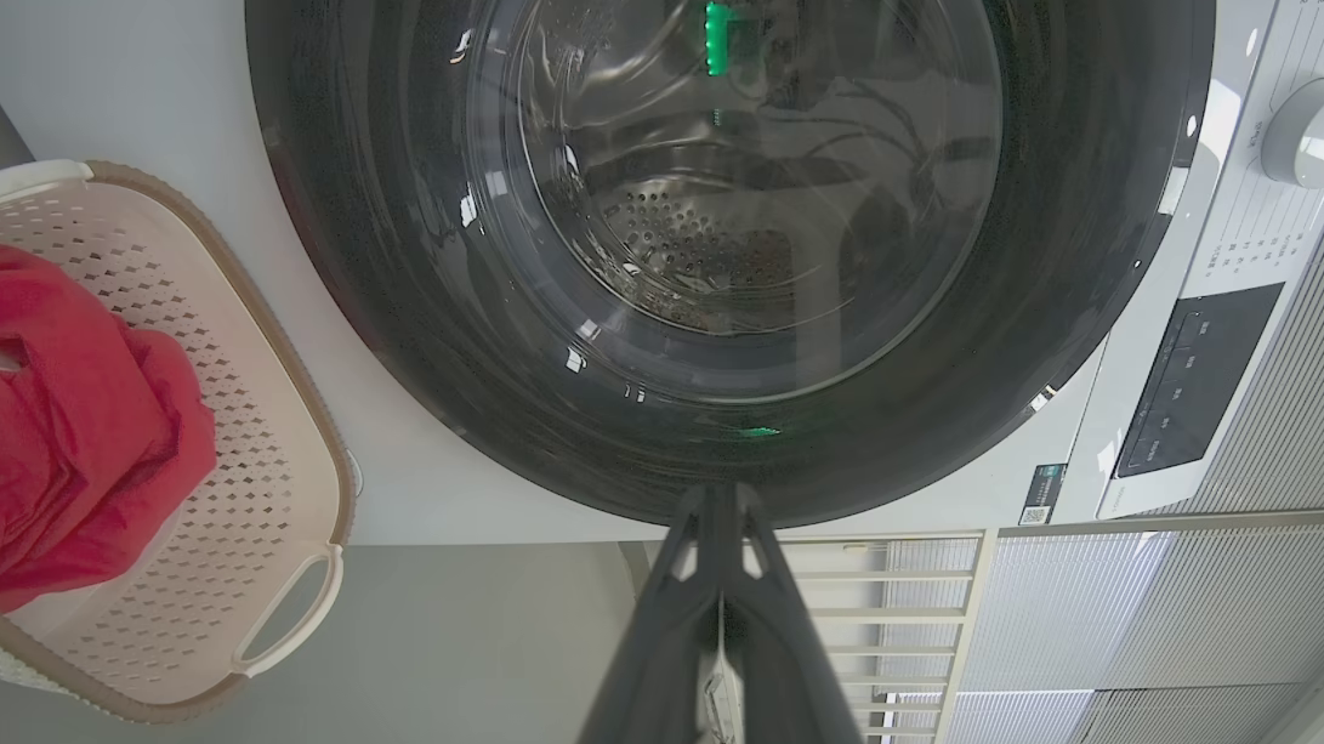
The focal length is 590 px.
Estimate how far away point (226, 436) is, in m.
0.461
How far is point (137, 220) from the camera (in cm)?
34.6
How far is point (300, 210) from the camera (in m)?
0.338
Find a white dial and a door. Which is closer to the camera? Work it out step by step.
White dial: at (1313, 131), depth ≈ 35.0 cm
Door: at (427, 342), depth ≈ 38.9 cm
Depths: 35.0 < 38.9
Answer: white dial
